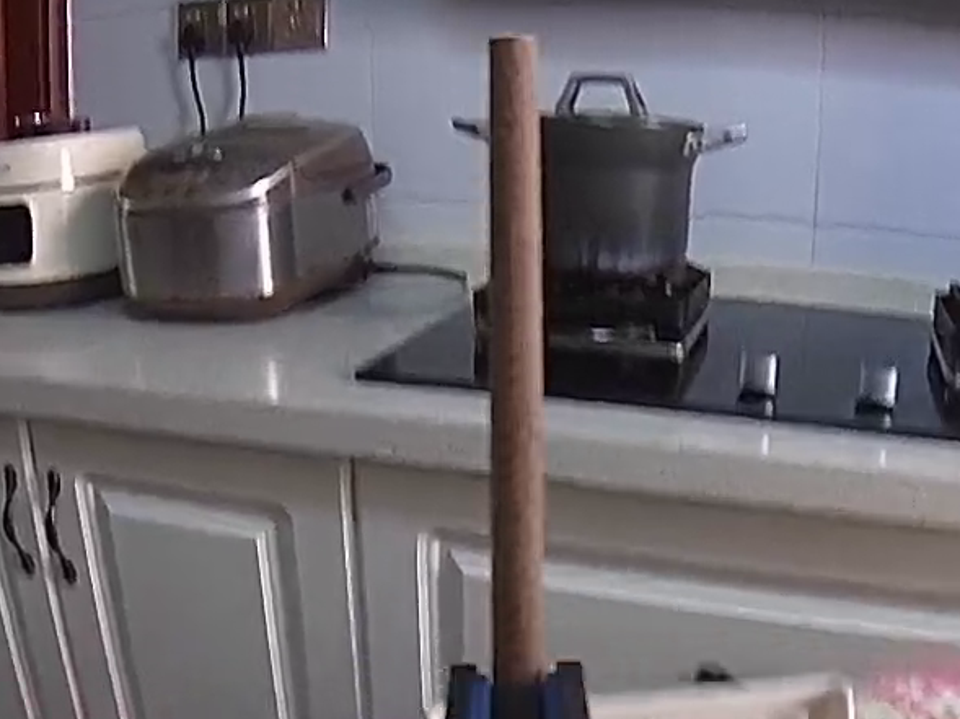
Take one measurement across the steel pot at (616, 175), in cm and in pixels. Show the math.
Real size ≈ 16.6 cm
Edge pixels: (581, 271), (650, 113)
Apparent size = √((650 − 581)² + (271 − 113)²) = 172 px
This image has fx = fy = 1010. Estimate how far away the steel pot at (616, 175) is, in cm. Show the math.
Depth = focal length × real size / apparent size = 1010 × 16.6 / 172 = 97.5 cm
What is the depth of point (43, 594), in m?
1.040
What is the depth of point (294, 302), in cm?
113.2
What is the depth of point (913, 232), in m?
1.189
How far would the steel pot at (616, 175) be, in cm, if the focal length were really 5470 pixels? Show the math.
Depth = focal length × real size / apparent size = 5470 × 16.6 / 172 = 527.9 cm
